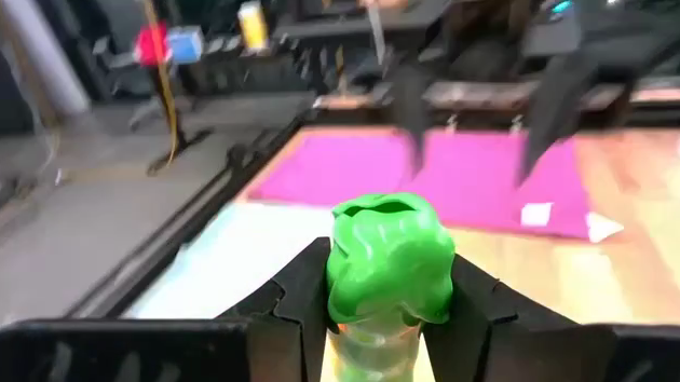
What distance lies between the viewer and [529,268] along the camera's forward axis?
349mm

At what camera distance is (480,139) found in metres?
0.58

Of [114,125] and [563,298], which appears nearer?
[563,298]

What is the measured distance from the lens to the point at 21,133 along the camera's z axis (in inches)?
158.13

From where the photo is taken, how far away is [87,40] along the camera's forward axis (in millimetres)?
4044

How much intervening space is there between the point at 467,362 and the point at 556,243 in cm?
36.9

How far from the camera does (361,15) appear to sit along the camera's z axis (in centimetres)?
102.2

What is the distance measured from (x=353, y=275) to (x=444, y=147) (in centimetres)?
54.1

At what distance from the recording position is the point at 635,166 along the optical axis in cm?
46.7

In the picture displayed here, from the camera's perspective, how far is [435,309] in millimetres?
76

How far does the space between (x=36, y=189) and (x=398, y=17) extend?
3.35m

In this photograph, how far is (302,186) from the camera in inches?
21.43

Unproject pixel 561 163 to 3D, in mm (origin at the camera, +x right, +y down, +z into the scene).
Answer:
(316, -39, 492)

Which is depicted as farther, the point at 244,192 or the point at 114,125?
the point at 114,125

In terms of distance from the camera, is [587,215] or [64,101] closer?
[587,215]

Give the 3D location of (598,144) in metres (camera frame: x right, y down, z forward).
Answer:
(0.397, -0.072, 0.528)

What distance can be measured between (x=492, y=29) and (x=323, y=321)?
240 millimetres

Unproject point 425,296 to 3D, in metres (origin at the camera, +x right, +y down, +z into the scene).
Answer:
(0.018, 0.022, 0.074)

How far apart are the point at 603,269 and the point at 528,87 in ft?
0.70

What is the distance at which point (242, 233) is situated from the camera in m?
0.46

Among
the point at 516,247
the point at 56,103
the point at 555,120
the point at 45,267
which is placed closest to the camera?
the point at 555,120

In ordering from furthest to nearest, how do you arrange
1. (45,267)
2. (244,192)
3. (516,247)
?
(45,267)
(244,192)
(516,247)

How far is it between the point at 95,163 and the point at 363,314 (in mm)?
3834
